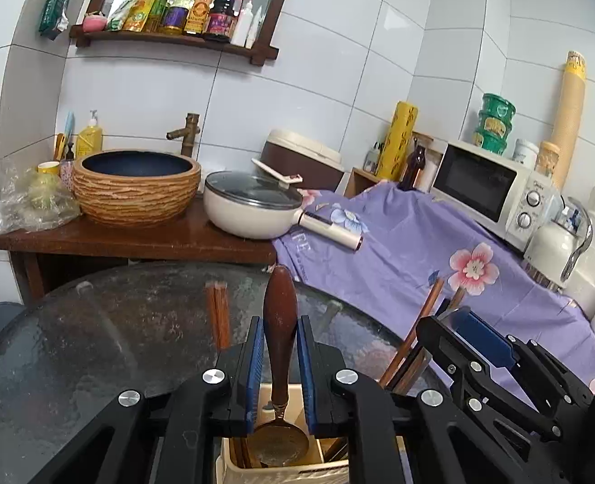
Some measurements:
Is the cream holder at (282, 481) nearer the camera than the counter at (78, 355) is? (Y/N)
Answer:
Y.
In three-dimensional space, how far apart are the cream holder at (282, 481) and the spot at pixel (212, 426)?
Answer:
Approx. 15.3 centimeters.
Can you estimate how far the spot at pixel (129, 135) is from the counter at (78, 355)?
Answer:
Approx. 82.6 centimeters.
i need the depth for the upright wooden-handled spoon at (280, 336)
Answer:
Approx. 11.7 centimeters.
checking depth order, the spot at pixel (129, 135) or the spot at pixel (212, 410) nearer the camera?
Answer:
The spot at pixel (212, 410).
